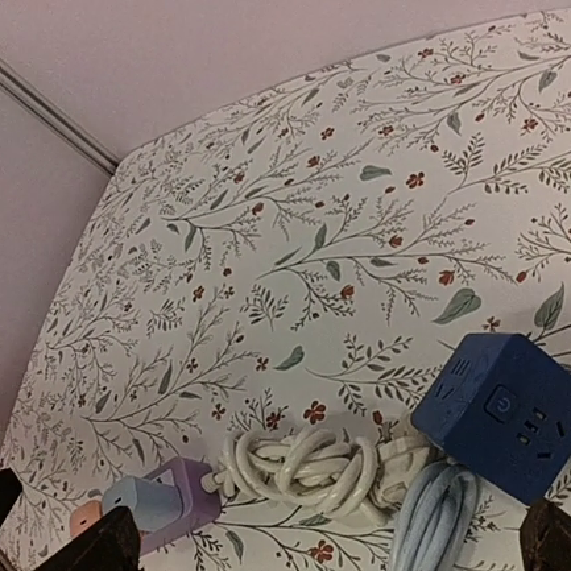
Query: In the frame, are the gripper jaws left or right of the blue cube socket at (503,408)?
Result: left
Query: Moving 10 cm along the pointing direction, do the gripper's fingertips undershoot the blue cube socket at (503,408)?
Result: no
